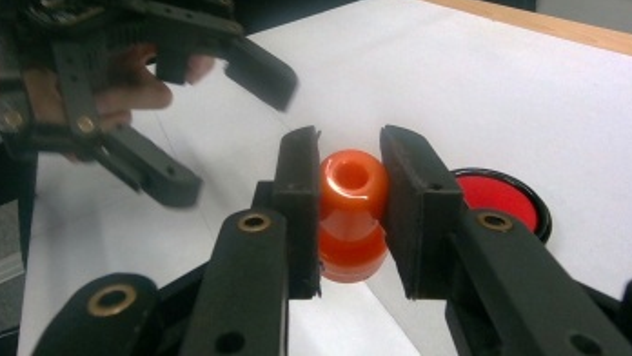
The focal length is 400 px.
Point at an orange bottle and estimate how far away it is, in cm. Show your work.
Position in the image: (355, 177)
Edges: (351, 282), (354, 151)
Apparent size = sqrt((354 - 351)^2 + (282 - 151)^2) = 131 px
Physical size ≈ 3.2 cm
Depth = focal length * physical size / apparent size = 400 * 3.2 / 131 = 9.8 cm
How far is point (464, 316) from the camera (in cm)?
6.8
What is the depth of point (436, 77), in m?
0.371
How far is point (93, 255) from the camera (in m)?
0.245
